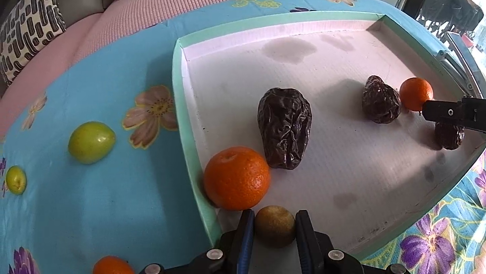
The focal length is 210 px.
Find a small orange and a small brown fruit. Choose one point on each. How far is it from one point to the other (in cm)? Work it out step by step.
Small orange: at (416, 93), depth ≈ 15.3 cm
Small brown fruit: at (275, 226), depth ≈ 10.9 cm
Offset in the image plane ≈ 16.8 cm
Depth offset = 15.3 − 10.9 = 4.4 cm
Distance = √(offset in the image plane² + depth offset²) = √(16.8² + 4.4²) = 17.4 cm
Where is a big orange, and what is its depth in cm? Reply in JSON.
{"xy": [237, 178], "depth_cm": 10.5}
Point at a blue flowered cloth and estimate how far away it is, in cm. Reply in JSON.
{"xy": [100, 193], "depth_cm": 12.7}
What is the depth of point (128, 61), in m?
0.196
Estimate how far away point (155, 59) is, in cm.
19.6
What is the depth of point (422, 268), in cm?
11.4
